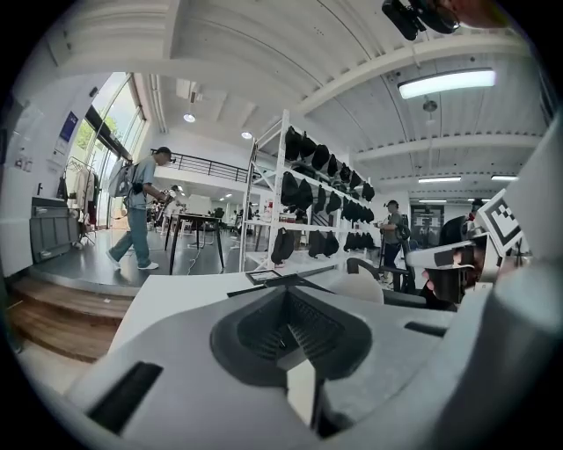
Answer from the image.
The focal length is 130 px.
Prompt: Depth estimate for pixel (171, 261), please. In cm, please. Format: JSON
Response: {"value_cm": 121.3}

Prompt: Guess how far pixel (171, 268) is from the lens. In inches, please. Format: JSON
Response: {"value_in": 47.1}

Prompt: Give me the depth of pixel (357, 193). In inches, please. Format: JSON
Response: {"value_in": 79.4}

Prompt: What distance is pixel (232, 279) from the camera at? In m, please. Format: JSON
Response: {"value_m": 0.530}

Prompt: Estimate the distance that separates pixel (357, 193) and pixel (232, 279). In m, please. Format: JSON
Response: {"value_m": 2.204}

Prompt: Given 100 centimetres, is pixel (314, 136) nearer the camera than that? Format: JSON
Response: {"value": false}

